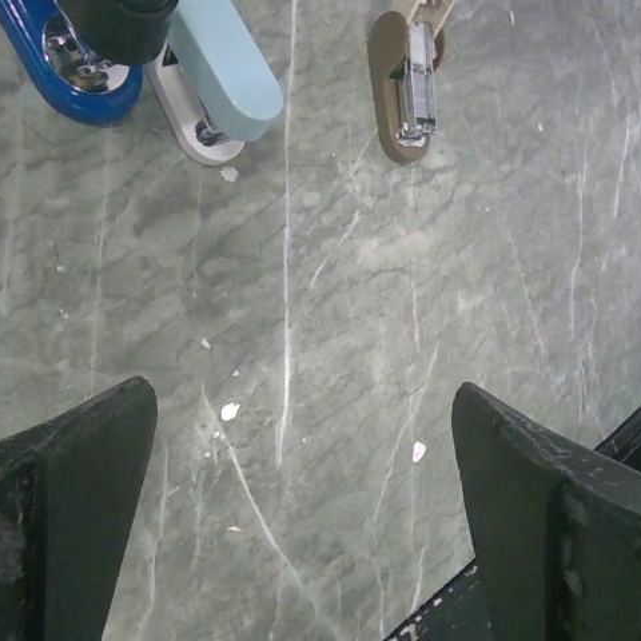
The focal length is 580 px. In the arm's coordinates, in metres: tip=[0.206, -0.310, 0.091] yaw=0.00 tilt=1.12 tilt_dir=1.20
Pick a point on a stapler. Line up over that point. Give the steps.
Stapler: pixel (210, 74)
Spot straight below the gripper: (175, 388)
Error right in the picture ≈ -0.010 m, after correcting for the viewing angle (in raw pixels, the point is right of the landing spot)
Error up in the picture ≈ 0.103 m
Picture right, in the arm's axes = (cos(yaw), sin(yaw)) = (cos(0.00), sin(0.00)) = (1.000, 0.000)
Picture up, in the arm's axes = (-sin(yaw), cos(yaw)) = (0.000, 1.000)
Move = error right × picture right + error up × picture up = -0.010 × (1.000, 0.000) + 0.103 × (0.000, 1.000) = (-0.010, 0.103) m
New position = tip + move = (0.206, -0.310) + (-0.010, 0.103) = (0.196, -0.207) m
Length of the move = √((-0.010)² + 0.103²) = 0.103 m
Lined up before the move (within 0.02 m)? 0.103 ≥ 0.02, so no
